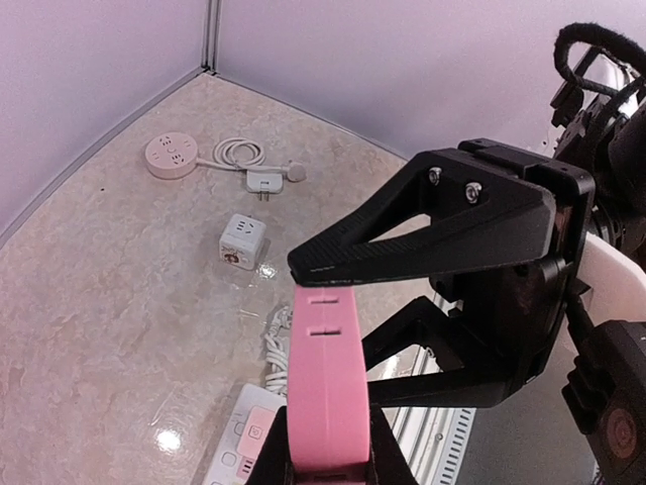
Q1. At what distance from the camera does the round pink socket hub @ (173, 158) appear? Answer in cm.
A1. The camera sees the round pink socket hub @ (173, 158) at a depth of 60.1 cm.

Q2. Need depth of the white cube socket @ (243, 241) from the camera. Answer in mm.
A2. Looking through the camera, the white cube socket @ (243, 241) is about 507 mm away.

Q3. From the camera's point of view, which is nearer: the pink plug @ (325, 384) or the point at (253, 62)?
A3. Of the pink plug @ (325, 384) and the point at (253, 62), nearest the camera position is the pink plug @ (325, 384).

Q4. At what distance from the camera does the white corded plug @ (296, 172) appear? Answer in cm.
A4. The camera sees the white corded plug @ (296, 172) at a depth of 68.5 cm.

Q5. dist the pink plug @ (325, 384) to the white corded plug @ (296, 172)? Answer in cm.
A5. Measured point to point, the pink plug @ (325, 384) and the white corded plug @ (296, 172) are 64.2 cm apart.

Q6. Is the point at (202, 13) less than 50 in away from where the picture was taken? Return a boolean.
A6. true

